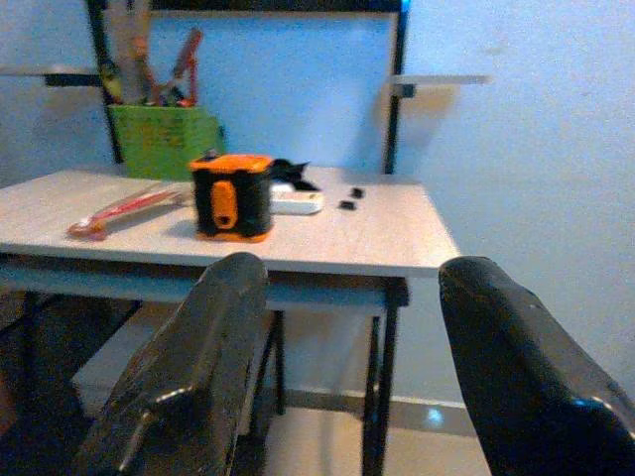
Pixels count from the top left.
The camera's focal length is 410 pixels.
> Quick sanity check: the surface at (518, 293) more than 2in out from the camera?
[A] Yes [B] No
[A]
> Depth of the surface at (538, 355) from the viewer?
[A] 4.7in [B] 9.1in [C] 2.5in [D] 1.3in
[C]
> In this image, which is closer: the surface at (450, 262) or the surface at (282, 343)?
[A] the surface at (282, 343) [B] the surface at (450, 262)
[B]
